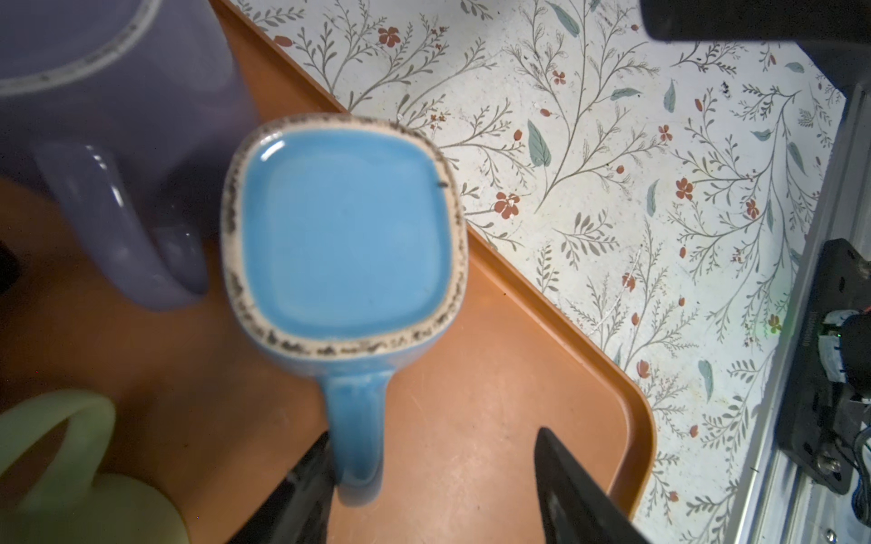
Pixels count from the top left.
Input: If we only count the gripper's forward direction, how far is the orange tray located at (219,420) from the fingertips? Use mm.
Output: 36 mm
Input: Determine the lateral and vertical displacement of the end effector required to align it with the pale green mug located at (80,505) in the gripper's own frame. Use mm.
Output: 125 mm to the left; 30 mm down
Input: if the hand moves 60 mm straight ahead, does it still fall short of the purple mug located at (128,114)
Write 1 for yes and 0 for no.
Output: 0
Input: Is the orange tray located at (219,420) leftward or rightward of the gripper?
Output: Left
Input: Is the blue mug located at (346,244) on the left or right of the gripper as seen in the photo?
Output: Left
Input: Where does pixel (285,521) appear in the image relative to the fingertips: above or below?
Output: Below
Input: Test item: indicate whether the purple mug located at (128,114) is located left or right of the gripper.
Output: Left
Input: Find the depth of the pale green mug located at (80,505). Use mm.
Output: 108 mm
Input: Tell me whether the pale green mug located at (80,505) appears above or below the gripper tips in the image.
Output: Below
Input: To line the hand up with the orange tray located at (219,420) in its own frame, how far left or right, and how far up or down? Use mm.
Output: 98 mm to the left; 31 mm down
